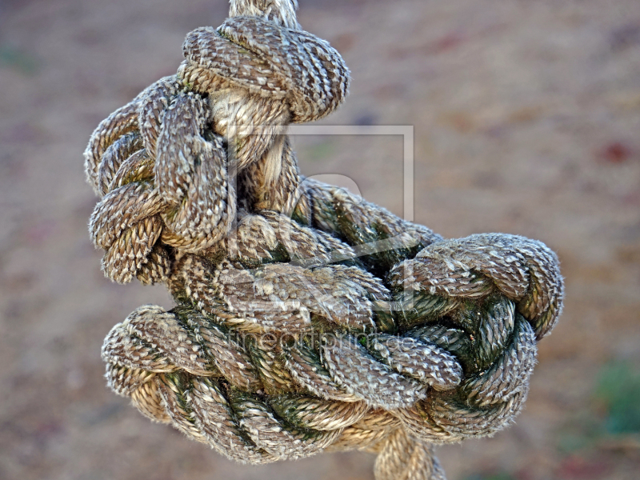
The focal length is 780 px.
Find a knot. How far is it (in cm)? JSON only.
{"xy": [266, 66], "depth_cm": 27.4}
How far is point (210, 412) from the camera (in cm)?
29.1
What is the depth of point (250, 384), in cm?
29.4
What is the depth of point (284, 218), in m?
0.30
